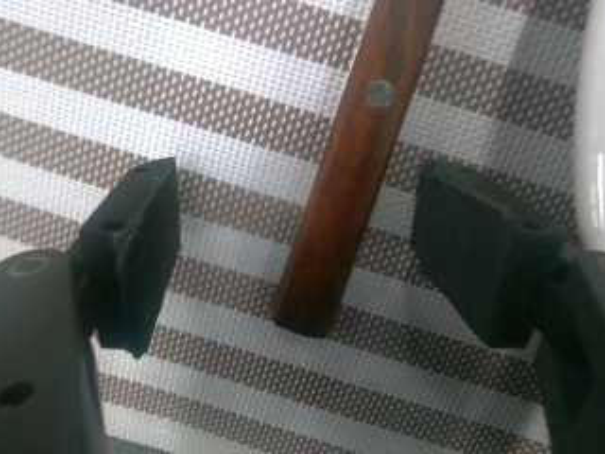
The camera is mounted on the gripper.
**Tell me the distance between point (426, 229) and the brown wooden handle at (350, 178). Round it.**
~0.02 meters

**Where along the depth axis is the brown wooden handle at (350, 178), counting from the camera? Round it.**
Maybe 0.09 meters.

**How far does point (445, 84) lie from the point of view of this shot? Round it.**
Roughly 0.10 meters.

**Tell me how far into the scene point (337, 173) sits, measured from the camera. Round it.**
Roughly 0.09 meters.

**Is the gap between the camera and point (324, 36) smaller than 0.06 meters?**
No.

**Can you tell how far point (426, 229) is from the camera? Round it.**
0.09 meters from the camera.

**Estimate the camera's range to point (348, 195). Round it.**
That's 0.09 meters.

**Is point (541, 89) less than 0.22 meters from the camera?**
Yes.

